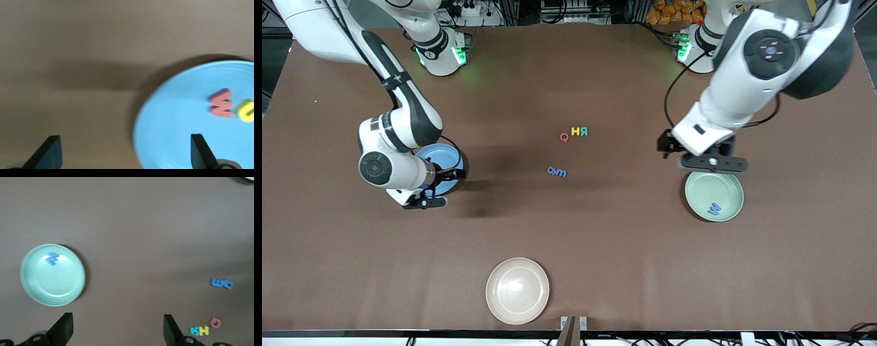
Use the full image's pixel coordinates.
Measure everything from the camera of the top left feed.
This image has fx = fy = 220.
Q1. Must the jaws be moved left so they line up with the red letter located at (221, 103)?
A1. No.

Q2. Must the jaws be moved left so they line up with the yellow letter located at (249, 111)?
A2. No.

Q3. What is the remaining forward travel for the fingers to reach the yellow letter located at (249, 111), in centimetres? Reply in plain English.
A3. Only counting the approach direction, the yellow letter located at (249, 111) is forward of the fingertip plane by 9.0 centimetres.

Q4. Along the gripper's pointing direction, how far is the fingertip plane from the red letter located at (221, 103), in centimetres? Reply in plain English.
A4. Along where the gripper points, the separation between its tips and the red letter located at (221, 103) is 8.4 centimetres.

